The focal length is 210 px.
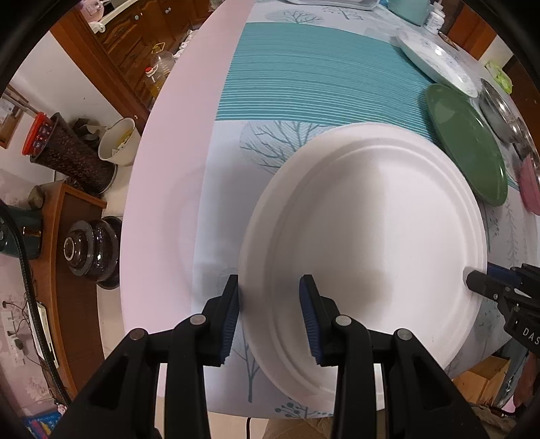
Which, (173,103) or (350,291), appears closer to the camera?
(350,291)

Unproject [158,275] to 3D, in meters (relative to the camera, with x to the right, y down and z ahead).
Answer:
(-0.084, 0.036, 0.140)

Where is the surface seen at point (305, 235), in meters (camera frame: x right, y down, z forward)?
(0.024, 0.005, 0.135)

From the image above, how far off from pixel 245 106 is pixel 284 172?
8.6cm

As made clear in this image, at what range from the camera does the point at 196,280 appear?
139 mm

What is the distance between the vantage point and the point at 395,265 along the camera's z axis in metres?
0.135

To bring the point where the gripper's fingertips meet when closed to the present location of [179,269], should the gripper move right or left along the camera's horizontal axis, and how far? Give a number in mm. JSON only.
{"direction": "left", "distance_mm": 65}

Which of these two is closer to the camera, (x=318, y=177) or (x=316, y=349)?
(x=316, y=349)

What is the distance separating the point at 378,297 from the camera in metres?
0.131

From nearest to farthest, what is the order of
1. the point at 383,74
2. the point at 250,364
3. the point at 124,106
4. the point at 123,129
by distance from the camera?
the point at 250,364
the point at 383,74
the point at 124,106
the point at 123,129

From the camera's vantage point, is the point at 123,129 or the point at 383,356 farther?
the point at 123,129

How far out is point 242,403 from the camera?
0.121 metres

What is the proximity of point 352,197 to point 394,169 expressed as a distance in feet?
0.164

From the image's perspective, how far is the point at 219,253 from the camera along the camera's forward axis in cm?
14.2

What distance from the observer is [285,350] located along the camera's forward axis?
4.74 inches

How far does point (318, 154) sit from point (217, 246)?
0.093m

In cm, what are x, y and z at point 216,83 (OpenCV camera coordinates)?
(-5.4, -14.9, 17.0)

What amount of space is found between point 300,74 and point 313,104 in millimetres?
48

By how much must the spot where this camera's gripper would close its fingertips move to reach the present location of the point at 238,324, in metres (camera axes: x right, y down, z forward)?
(-0.020, 0.031, 0.001)

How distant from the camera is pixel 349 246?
0.441 feet

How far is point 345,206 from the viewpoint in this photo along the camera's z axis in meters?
0.136

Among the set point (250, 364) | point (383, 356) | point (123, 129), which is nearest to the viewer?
point (383, 356)

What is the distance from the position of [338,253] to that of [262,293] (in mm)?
57

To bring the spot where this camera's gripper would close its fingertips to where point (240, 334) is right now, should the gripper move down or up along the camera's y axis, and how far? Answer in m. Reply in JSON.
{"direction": "down", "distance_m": 0.038}

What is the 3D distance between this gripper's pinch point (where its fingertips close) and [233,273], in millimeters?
26

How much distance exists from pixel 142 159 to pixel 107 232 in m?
1.047

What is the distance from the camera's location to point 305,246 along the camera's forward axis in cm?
13.4
